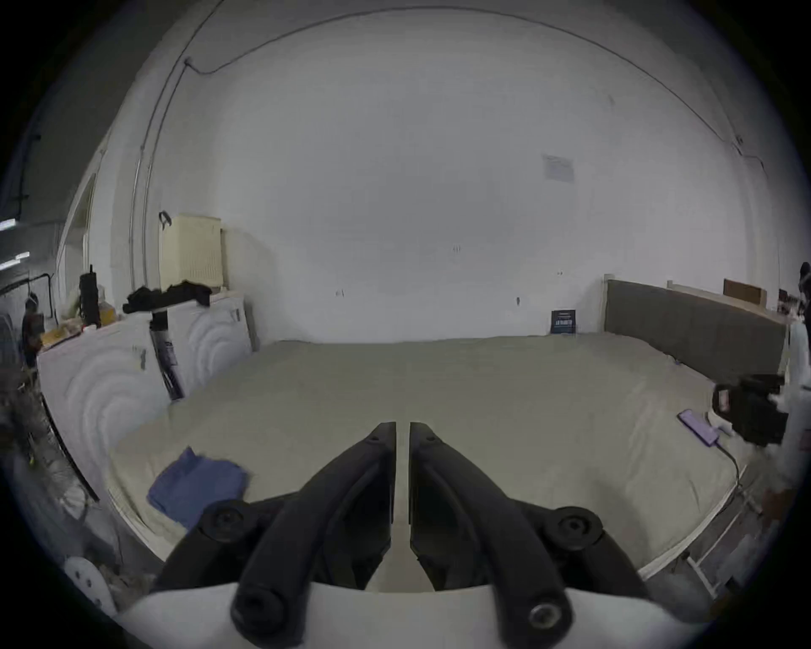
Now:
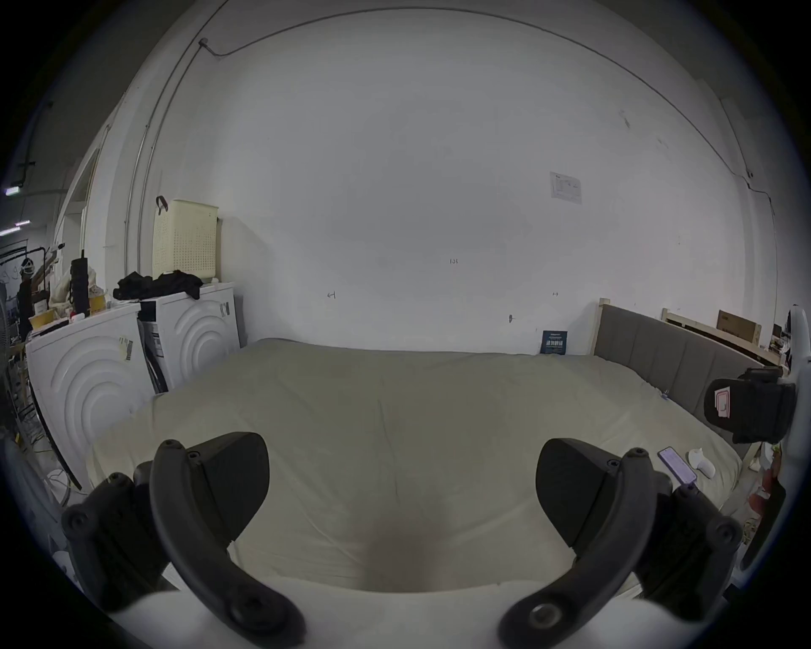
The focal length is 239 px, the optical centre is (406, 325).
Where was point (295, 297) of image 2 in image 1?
[303, 298]
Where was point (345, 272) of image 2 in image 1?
[351, 269]
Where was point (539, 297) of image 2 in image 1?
[544, 278]
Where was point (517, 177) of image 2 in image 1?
[510, 163]
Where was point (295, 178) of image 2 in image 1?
[294, 184]
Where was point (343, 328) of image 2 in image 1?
[353, 324]
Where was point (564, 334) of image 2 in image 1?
[572, 312]
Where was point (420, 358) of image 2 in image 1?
[432, 347]
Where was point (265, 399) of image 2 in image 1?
[282, 395]
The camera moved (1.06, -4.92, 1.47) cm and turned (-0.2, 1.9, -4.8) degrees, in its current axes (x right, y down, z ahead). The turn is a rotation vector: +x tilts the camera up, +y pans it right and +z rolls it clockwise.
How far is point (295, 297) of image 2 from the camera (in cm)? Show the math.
In image 1: (303, 298)
Lens distortion: small
With the camera's turn undone = (303, 298) rotated by (0.2, -1.9, 4.8) degrees = (296, 288)
Parallax in y = 288 - 297 = -9 px, too small to triangulate
Depth: about 126.6 cm
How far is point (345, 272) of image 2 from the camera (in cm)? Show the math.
In image 1: (351, 269)
Lens distortion: small
With the camera's turn undone = (351, 269) rotated by (0.2, -1.9, 4.8) degrees = (348, 263)
Parallax in y = 263 - 272 = -9 px, too small to triangulate
Depth: about 122.0 cm
